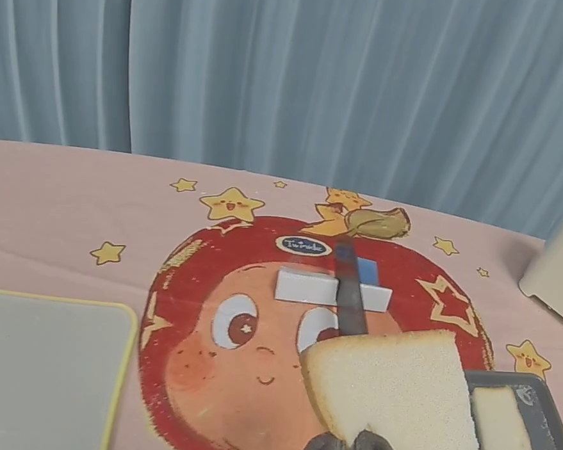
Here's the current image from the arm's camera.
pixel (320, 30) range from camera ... 829 mm.
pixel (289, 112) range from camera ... 973 mm.
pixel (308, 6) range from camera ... 798 mm.
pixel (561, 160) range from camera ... 911 mm.
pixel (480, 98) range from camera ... 852 mm.
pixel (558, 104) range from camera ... 814 mm.
